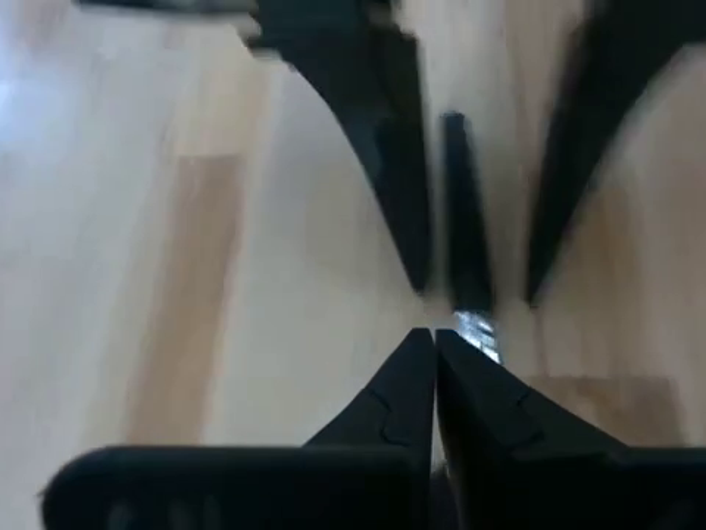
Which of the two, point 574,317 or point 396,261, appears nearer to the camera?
point 574,317

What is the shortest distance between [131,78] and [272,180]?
3.87 inches

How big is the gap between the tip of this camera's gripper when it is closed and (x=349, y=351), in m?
0.04

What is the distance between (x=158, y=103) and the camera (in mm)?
212

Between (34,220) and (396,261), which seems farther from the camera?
(34,220)

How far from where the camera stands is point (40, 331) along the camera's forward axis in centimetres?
17.8

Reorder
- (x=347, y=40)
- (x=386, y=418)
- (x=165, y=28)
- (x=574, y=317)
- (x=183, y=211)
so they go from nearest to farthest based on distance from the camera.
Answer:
(x=386, y=418)
(x=347, y=40)
(x=574, y=317)
(x=183, y=211)
(x=165, y=28)

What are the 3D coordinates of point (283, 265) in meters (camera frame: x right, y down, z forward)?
(-0.023, 0.000, 0.163)

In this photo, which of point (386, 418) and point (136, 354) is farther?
point (136, 354)

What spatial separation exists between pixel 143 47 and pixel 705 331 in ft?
0.83

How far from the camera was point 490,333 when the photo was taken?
13.5 centimetres

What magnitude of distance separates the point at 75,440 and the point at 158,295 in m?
0.05

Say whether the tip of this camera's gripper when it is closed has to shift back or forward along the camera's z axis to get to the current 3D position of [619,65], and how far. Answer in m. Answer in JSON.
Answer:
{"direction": "back", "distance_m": 0.019}

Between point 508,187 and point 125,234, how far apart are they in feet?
0.46

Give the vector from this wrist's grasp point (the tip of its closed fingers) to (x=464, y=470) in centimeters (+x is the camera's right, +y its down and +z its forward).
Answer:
(0.0, 1.4, -3.0)

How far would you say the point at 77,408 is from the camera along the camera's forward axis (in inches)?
6.35

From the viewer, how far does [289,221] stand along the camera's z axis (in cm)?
16.9

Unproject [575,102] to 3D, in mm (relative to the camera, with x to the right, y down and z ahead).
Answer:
(48, -35, 99)

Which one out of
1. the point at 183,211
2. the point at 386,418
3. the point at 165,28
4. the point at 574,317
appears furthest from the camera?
the point at 165,28

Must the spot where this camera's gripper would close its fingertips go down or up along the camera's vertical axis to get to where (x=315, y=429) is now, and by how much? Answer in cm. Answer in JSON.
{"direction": "down", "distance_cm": 2.7}

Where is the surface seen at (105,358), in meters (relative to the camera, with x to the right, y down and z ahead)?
(-0.083, 0.031, 0.166)

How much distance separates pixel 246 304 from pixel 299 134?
0.07m

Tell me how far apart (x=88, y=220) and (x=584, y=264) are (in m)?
0.18

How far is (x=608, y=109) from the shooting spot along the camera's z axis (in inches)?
3.85

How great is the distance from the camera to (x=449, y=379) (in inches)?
3.34

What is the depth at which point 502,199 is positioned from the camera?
0.497ft

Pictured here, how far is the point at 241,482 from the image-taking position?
36 mm
